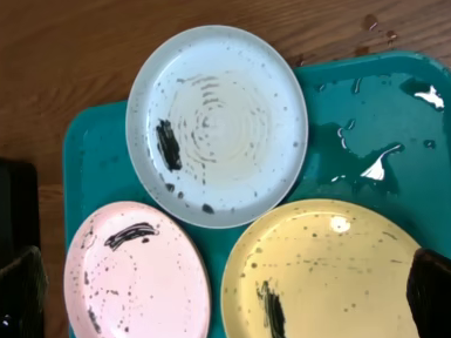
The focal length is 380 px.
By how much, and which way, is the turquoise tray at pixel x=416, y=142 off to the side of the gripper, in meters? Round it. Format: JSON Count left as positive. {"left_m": -0.15}
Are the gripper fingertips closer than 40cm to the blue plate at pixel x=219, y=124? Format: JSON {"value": true}
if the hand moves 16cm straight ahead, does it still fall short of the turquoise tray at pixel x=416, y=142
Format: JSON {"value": true}
